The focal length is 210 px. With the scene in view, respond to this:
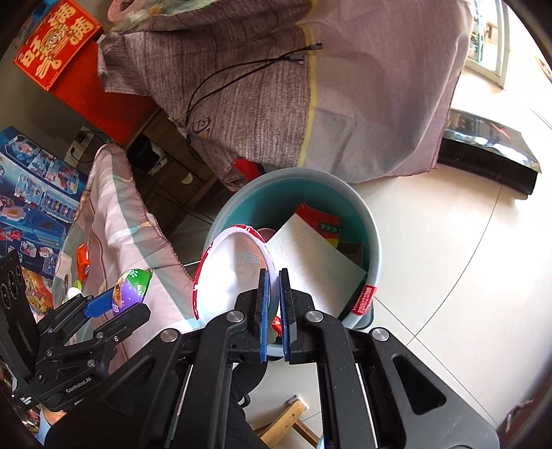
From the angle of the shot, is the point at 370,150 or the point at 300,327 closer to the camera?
the point at 300,327

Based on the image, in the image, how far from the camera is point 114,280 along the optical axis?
0.912 ft

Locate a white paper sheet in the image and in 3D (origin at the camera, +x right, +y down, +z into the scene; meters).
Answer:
(310, 262), at (0.049, 0.052, 0.271)

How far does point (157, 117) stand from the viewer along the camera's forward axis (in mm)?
505

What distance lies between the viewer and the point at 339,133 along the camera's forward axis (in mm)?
328

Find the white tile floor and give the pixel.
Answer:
[465,276]

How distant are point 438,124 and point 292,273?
0.436 metres

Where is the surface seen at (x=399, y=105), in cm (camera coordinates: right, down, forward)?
(22.8, -21.2, 29.0)

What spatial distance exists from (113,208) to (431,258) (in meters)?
0.794

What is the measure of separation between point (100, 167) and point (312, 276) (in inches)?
23.03

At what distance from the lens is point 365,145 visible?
1.134ft

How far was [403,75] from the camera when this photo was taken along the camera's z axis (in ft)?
0.781

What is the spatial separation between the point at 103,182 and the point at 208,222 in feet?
1.784

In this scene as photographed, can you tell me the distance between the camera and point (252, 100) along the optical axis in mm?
297

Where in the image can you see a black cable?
(241, 69)

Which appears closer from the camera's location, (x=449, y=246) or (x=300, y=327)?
(x=300, y=327)

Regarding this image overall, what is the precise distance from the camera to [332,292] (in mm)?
249

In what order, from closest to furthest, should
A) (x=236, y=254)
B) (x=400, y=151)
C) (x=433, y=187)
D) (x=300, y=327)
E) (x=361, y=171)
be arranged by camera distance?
(x=300, y=327)
(x=236, y=254)
(x=400, y=151)
(x=361, y=171)
(x=433, y=187)

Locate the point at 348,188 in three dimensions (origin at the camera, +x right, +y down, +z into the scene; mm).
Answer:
(86, -39, 228)

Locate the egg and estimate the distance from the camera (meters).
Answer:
(132, 285), 0.143 meters

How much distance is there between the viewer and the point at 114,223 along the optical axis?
29.2 cm

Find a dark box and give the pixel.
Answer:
(490, 148)

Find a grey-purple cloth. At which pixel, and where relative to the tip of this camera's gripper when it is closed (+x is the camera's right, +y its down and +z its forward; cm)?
(310, 103), offset (5.6, -21.7, 15.4)
